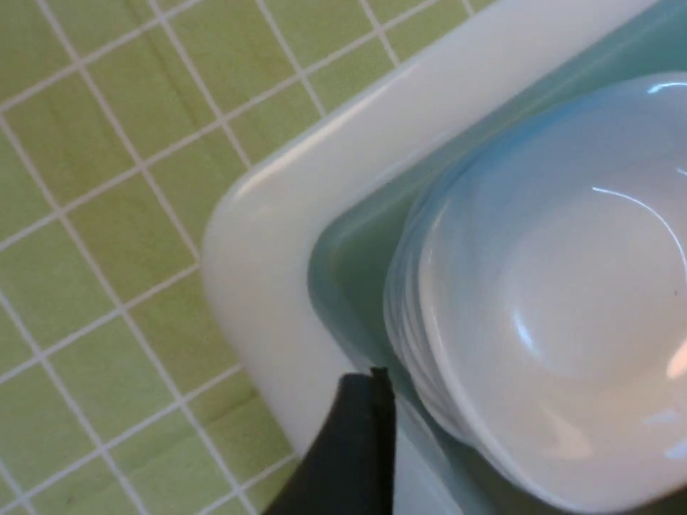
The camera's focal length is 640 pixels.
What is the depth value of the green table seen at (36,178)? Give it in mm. 266
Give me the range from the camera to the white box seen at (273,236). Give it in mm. 136
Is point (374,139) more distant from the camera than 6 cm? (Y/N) Y.
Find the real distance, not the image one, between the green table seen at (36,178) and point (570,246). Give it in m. 0.210
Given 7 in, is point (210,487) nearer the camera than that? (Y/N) N.
